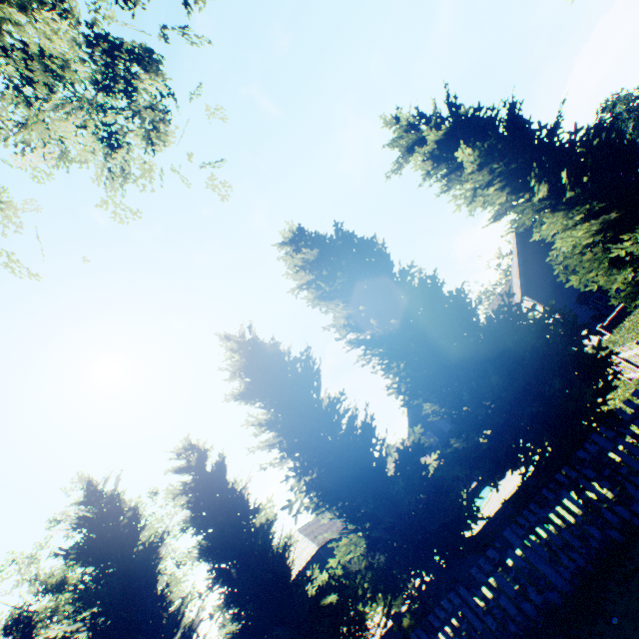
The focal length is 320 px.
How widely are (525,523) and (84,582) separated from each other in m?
15.6

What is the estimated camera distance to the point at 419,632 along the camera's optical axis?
6.60m

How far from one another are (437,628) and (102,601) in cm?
1312

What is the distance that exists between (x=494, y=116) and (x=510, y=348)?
8.50 metres

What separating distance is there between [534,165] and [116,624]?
21157mm

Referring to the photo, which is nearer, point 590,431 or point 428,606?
point 590,431

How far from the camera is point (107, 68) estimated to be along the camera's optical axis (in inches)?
232

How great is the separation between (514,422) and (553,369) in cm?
145

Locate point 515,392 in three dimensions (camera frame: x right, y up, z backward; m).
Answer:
(4.68, -1.75, -7.62)

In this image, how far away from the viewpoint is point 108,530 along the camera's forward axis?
13.8m

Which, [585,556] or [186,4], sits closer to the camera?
[585,556]

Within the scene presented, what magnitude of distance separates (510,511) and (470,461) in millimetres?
4244

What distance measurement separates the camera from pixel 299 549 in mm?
41938

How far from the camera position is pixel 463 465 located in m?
7.96

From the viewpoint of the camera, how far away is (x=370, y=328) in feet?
33.8

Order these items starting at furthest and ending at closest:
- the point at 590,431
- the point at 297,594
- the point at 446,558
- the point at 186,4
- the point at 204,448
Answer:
1. the point at 204,448
2. the point at 297,594
3. the point at 446,558
4. the point at 186,4
5. the point at 590,431

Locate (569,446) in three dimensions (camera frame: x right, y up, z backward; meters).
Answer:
(5.10, -2.59, -6.51)

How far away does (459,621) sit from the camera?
6.30 meters

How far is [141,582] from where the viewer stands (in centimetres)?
1269

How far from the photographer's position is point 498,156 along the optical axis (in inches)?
409

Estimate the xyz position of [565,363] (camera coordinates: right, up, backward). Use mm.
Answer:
(5711, -1031, -7414)

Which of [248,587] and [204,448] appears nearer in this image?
[248,587]

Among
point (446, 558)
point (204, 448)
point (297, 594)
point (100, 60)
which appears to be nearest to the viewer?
point (100, 60)
